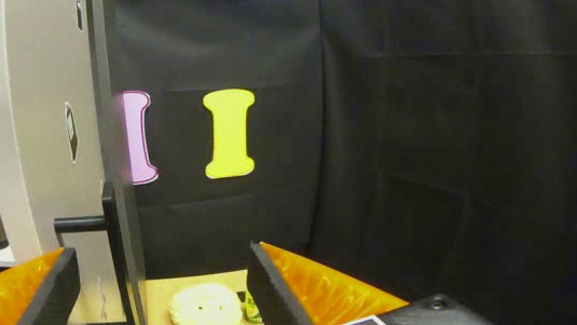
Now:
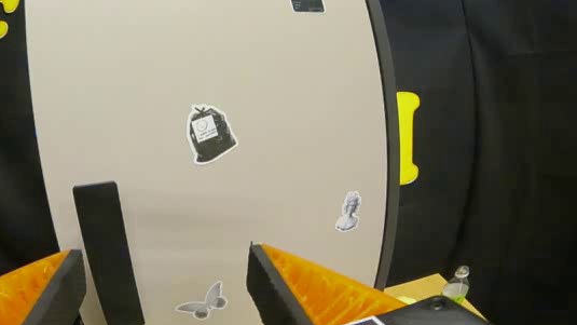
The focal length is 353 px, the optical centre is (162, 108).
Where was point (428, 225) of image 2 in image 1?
[275, 218]
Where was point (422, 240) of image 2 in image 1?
[269, 228]
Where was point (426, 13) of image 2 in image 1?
[276, 14]
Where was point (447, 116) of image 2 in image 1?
[291, 113]
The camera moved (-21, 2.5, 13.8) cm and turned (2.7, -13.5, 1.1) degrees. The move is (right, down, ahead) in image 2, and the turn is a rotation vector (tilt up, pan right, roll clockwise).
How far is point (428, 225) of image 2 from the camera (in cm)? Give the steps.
In image 1: (275, 218)
Lens distortion: too large to triangulate
Depth by eye ≈ 81.3 cm
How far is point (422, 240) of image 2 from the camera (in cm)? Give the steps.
In image 1: (269, 228)
Lens distortion: too large to triangulate
Depth by eye ≈ 81.6 cm
